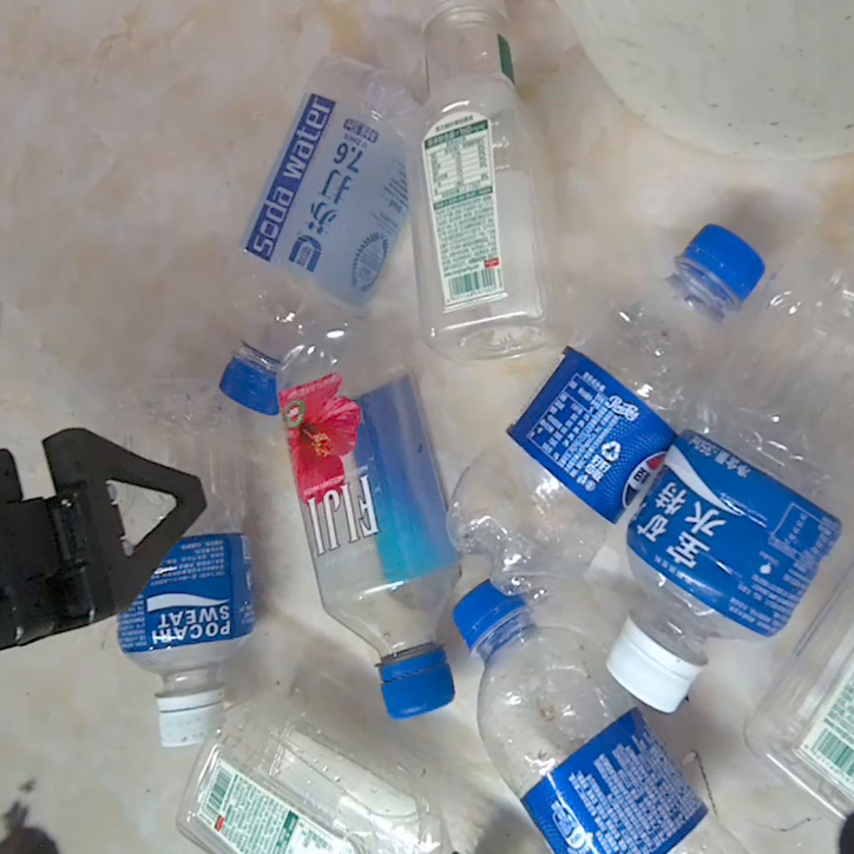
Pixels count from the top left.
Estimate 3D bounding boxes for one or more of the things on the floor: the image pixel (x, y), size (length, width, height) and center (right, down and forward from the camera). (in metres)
clear plastic bottle: [542, 498], [0.153, 0.055, 0.058], [0.079, -0.004, 0.318] m
clear plastic bottle: [373, 513], [0.162, 0.056, 0.053], [-0.017, 0.034, 0.361] m

